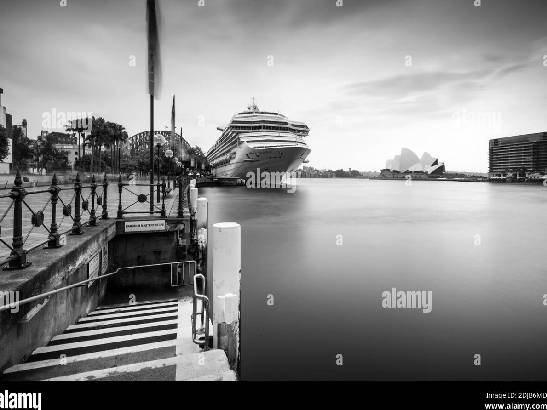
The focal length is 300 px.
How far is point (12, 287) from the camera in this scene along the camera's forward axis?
3.47m

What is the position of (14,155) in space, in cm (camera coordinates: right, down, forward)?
(-6058, -1161, 7037)

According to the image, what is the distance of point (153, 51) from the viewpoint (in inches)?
483

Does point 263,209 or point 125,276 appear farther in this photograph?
point 263,209

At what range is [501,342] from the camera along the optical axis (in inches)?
305

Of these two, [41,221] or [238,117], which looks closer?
[41,221]

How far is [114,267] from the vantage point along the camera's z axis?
9.60 m

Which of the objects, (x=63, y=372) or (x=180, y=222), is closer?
(x=63, y=372)

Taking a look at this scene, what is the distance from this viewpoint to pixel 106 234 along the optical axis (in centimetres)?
831

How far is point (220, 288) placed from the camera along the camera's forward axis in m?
3.93

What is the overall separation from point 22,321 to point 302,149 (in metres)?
53.0

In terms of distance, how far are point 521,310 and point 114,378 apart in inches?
462

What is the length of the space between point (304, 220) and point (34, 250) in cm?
2575

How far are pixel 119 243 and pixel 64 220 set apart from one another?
5.79ft

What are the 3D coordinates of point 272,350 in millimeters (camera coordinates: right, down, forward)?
(-35, 3445, 7206)

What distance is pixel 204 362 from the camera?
309 cm

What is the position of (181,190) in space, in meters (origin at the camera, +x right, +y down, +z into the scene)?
(-3.80, -0.59, 12.50)

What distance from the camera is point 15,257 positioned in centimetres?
407

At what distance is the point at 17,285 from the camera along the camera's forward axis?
11.6ft

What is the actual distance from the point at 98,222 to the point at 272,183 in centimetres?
6505

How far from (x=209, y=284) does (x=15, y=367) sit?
314 inches
